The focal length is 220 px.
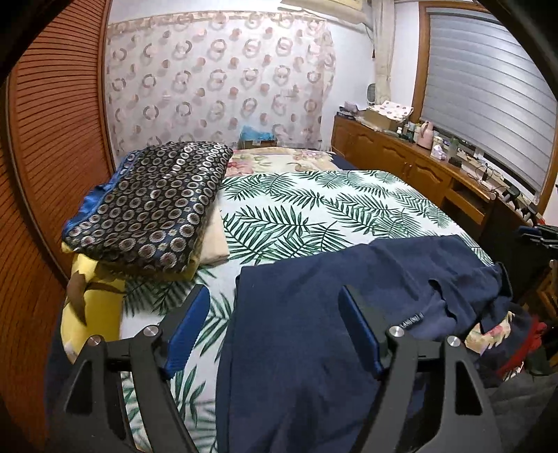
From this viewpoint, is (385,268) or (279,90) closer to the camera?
(385,268)

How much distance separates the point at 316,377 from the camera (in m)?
0.154

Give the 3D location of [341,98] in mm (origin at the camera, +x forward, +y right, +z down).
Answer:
(1935, 745, -1511)

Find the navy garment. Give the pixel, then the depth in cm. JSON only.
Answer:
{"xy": [314, 334], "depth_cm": 19.1}

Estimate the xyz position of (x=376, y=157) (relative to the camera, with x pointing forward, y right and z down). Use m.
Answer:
(1.637, 0.892, -0.678)

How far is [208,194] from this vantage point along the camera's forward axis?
261 millimetres

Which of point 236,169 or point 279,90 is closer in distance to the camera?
point 236,169

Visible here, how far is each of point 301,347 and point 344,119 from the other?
2.330 metres

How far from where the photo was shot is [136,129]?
1.573 meters

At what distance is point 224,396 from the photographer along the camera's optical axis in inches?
5.30

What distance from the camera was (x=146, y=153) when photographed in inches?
12.28

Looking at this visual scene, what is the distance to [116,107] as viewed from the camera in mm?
1344

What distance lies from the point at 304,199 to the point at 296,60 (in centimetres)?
201.2

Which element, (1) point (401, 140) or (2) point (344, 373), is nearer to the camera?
(2) point (344, 373)

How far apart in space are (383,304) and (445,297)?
0.348 feet

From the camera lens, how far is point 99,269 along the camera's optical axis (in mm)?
207

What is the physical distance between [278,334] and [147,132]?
217.3 centimetres

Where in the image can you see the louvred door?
(52, 174)

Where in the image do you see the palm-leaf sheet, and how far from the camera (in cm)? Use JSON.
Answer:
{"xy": [314, 216], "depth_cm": 35.8}

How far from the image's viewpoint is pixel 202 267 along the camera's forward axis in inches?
10.01
